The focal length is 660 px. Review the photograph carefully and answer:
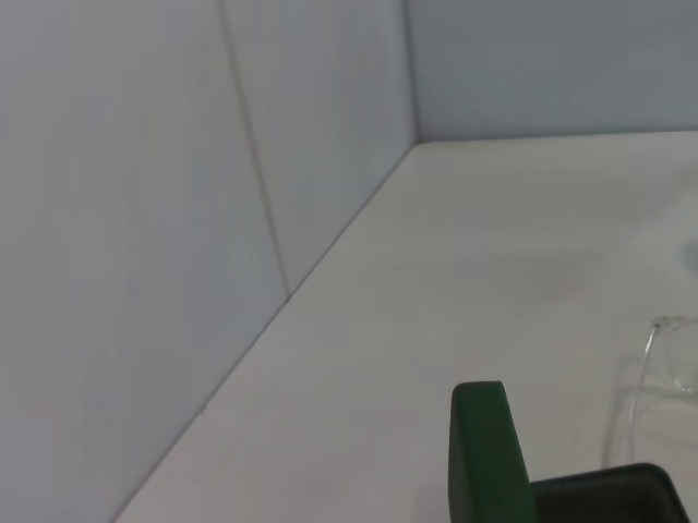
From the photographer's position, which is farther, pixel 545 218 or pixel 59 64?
pixel 545 218

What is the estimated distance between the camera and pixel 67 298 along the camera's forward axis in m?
0.35

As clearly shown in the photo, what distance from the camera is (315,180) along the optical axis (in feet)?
1.98

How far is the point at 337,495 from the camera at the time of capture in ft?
1.27

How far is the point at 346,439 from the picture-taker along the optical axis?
1.393 ft

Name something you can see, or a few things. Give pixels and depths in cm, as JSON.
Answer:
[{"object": "white wall", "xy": [165, 218], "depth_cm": 42.0}]

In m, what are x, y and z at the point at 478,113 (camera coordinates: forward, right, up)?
(0.815, 0.167, 0.184)

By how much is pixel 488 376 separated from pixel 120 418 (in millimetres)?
237

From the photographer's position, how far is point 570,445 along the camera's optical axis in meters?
0.39

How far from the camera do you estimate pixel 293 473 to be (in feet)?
1.34

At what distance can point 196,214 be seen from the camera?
0.45 m

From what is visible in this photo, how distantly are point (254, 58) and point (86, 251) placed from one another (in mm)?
218

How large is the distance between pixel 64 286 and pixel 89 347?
40 mm

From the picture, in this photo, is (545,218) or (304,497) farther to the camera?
(545,218)

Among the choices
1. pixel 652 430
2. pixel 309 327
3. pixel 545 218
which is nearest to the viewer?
pixel 652 430

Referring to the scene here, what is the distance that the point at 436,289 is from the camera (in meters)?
0.56

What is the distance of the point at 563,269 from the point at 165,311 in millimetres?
320

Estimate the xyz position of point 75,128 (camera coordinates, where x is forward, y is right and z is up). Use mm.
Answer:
(351, -139, 72)
